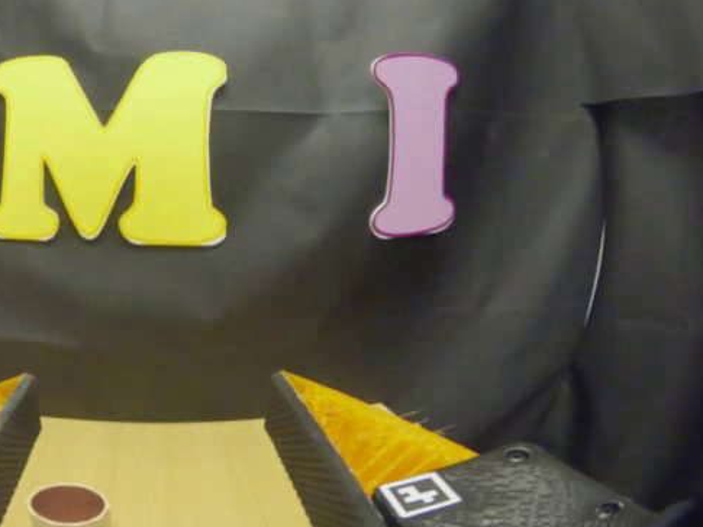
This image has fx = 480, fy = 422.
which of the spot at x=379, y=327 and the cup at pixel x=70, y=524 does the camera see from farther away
The spot at x=379, y=327
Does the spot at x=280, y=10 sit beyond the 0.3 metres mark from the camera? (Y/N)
Y
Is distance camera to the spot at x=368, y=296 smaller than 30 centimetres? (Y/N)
N
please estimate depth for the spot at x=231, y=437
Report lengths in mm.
666 millimetres
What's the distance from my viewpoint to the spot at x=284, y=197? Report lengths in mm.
632 millimetres
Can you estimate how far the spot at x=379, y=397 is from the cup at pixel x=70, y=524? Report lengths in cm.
57.0 centimetres
